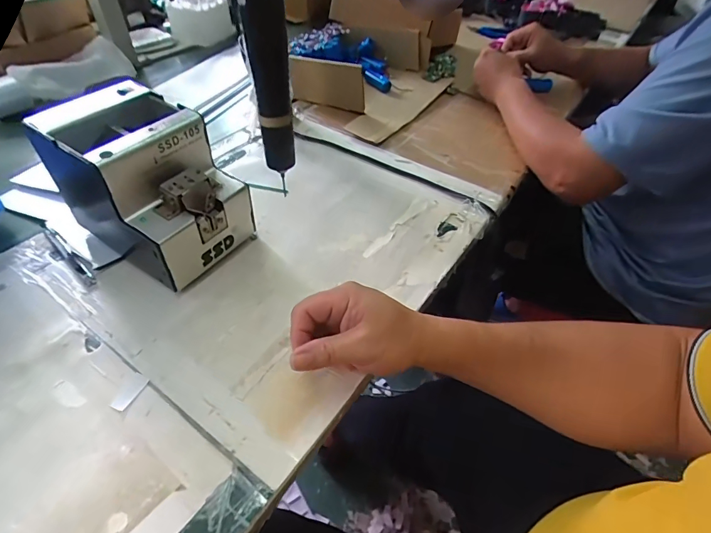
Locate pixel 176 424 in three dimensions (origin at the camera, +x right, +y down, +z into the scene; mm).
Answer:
(-157, 138, 361)

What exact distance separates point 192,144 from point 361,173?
257mm

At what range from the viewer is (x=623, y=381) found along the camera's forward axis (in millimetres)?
340

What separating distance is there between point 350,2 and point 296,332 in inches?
31.54

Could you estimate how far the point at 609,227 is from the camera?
712mm

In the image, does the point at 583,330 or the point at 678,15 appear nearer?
the point at 583,330

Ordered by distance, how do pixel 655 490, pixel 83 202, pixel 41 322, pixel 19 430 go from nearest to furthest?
pixel 655 490 < pixel 19 430 < pixel 41 322 < pixel 83 202

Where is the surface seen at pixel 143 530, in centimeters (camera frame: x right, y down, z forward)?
(-15.7, 19.6, 30.6)

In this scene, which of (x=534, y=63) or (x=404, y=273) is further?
(x=534, y=63)

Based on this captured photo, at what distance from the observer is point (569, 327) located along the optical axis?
38.0cm

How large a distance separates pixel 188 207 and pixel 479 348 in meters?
0.32

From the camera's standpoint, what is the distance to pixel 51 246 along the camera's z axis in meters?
0.50

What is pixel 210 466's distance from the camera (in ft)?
1.10

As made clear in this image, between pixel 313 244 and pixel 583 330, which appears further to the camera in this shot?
pixel 313 244

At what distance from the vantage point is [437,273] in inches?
19.27

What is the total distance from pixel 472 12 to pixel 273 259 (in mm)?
1088

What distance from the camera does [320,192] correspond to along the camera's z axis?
1.966 feet

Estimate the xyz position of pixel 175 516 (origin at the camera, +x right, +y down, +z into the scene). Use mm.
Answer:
(-137, 190, 312)

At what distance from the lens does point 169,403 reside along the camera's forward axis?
1.226ft

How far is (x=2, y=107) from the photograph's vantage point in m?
0.73

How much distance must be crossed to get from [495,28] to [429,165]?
2.456 feet

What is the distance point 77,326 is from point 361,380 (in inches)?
11.76

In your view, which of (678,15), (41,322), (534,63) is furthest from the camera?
(678,15)
